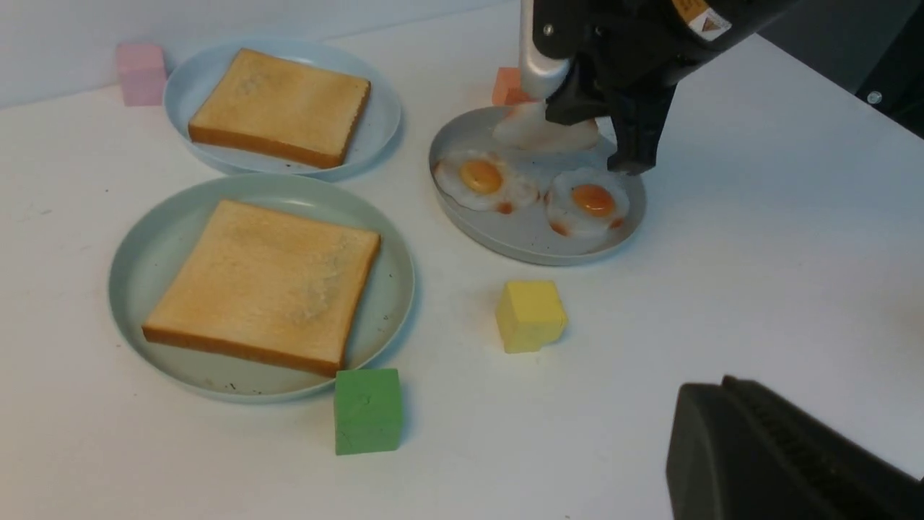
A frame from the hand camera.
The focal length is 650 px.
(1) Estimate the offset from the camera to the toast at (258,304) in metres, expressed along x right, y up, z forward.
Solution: (-0.122, -0.021, 0.384)
